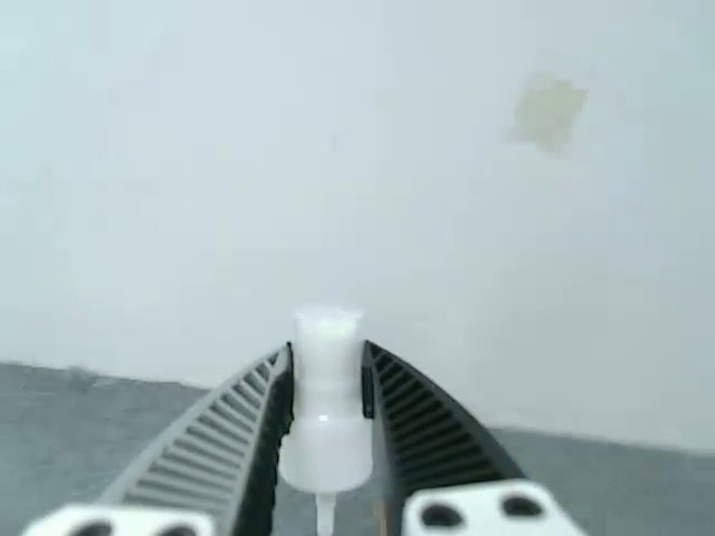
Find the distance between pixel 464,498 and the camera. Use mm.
73 millimeters
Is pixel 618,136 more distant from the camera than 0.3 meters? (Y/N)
Y
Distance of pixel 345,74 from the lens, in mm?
449 millimeters
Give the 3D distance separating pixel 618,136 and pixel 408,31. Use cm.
21.1 centimeters
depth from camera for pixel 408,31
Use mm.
430 millimeters
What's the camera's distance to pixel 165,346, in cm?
57.3 centimeters
